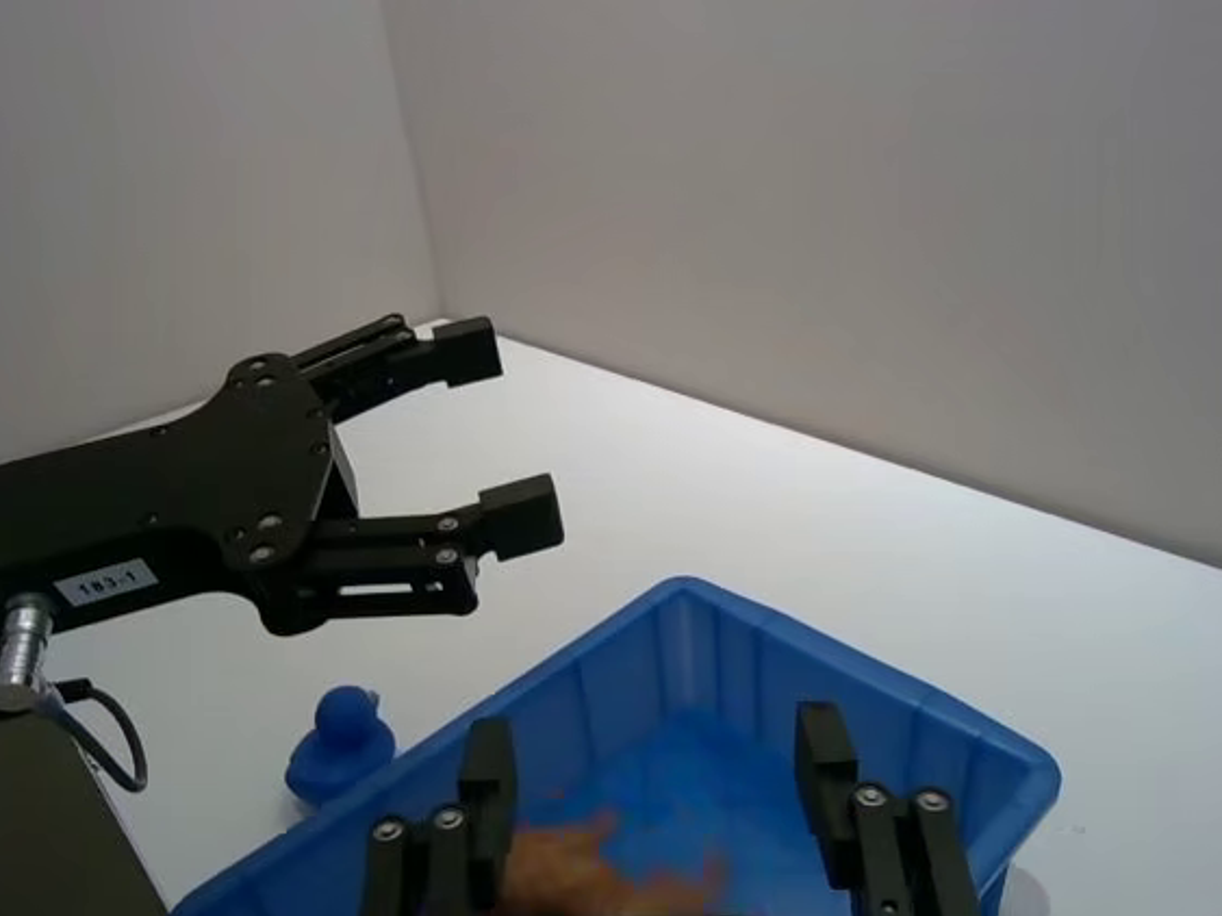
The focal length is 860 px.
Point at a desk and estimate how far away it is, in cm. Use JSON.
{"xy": [851, 545], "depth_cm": 52.2}
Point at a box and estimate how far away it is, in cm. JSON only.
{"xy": [917, 728], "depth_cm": 31.5}
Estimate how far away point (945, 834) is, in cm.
14.1
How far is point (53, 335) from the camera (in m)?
0.733
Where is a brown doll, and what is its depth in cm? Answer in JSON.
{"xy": [593, 871], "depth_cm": 31.5}
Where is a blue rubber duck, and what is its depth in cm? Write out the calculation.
Pixel: (346, 728)
Endpoints: (285, 775), (379, 713)
Size in pixels = √((379 - 285)² + (775 - 713)²) = 113 px
Physical size ≈ 4.8 cm
Depth = focal length · physical size / size in pixels = 860 · 4.8 / 113 = 36.5 cm
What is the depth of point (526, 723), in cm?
33.9
